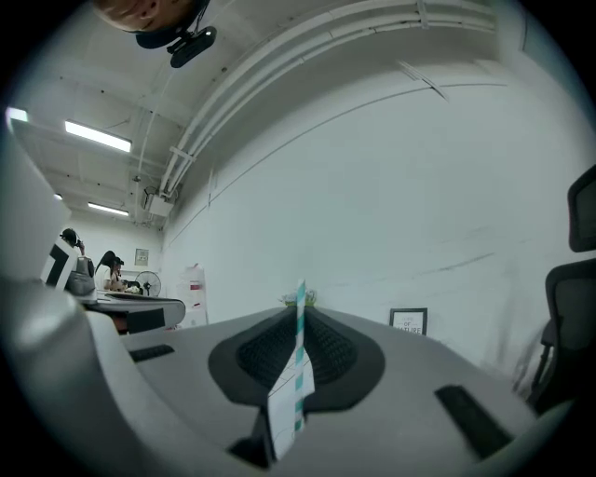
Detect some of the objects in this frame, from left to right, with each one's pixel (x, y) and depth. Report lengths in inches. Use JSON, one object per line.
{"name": "green plant", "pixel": [289, 299], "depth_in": 27.6}
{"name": "black framed sign", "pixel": [409, 320], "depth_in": 17.4}

